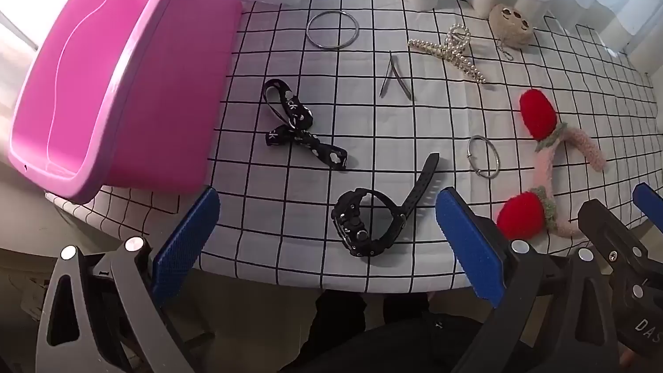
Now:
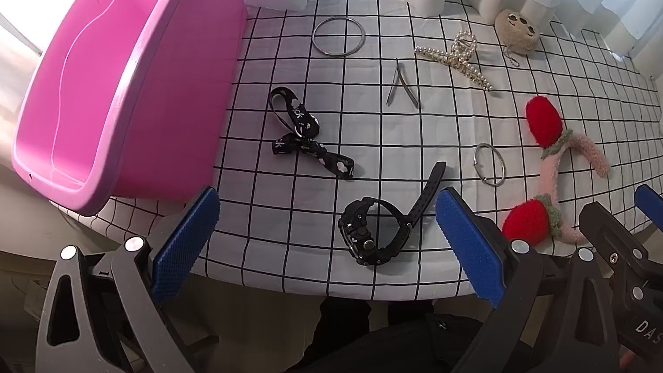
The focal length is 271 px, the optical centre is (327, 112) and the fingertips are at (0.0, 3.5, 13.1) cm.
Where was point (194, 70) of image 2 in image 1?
[188, 61]
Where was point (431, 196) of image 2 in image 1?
[425, 187]
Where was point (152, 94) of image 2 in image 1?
[145, 81]
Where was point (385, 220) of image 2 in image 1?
[378, 211]
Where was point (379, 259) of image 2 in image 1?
[373, 250]
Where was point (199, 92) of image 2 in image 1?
[193, 83]
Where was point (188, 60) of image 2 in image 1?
[181, 50]
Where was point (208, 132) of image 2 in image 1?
[203, 124]
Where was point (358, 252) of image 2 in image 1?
[351, 243]
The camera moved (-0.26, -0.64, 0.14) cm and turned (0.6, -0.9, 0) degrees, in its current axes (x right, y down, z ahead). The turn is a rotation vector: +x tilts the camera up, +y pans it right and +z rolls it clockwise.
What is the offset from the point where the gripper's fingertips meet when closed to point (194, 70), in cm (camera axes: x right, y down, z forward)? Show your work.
Match in image 1: (188, 61)
Lens distortion: too large to triangulate
Depth ≈ 24.9 cm
Right of the camera ≈ -13.5 cm
Down from the camera ≈ -4.2 cm
From the fingertips = (right, down, depth) - fingertips = (-13.5, -4.2, 24.9) - (0.0, 3.5, 13.1) = (-13.5, -7.7, 11.8) cm
Is that point where the fingertips would close? no
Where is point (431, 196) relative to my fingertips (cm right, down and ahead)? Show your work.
Match in image 1: (425, 187)
Lens distortion: small
With the camera's turn undone = (425, 187) rotated by (-0.6, 0.9, 0) degrees = (430, 191)
Parallax in y = 191 - 196 = -5 px, too small to triangulate
Depth ≈ 26.5 cm
Right of the camera ≈ 11.1 cm
Down from the camera ≈ 9.0 cm
From the fingertips = (right, down, depth) - fingertips = (11.1, 9.0, 26.5) - (0.0, 3.5, 13.1) = (11.1, 5.5, 13.4) cm
Is that point where the fingertips would close? no
